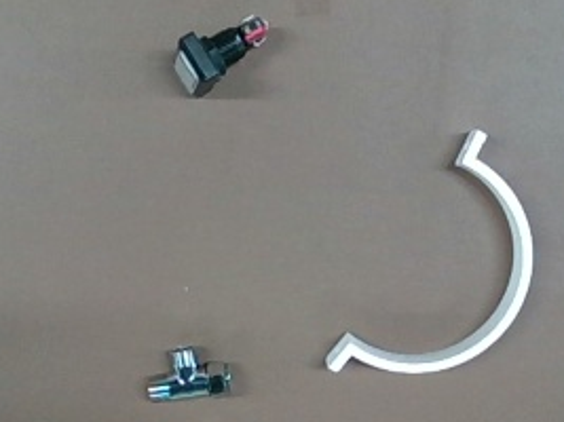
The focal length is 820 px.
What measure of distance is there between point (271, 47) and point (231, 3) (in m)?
0.04

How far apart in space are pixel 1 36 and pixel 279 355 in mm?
301

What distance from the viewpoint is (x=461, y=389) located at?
0.59 metres

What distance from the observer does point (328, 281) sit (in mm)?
591

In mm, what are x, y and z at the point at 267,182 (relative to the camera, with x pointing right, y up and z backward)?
(-11, 19, -587)

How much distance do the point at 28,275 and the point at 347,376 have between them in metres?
0.24

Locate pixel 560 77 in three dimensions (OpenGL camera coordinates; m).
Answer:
(0.192, 0.091, -0.587)

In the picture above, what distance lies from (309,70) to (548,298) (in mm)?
235

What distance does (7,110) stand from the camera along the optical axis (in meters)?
0.58

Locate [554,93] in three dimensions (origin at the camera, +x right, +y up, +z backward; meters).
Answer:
(0.188, 0.080, -0.587)

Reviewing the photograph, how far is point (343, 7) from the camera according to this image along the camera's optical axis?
58.2cm

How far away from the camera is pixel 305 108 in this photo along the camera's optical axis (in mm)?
585

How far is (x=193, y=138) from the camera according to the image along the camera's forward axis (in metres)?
0.58

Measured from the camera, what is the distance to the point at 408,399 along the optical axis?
23.43 inches

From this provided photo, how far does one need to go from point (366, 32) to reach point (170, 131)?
0.500 ft

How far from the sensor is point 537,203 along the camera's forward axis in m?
0.59

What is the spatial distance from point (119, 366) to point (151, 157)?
0.507ft

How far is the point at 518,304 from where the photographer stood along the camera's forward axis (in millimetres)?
574
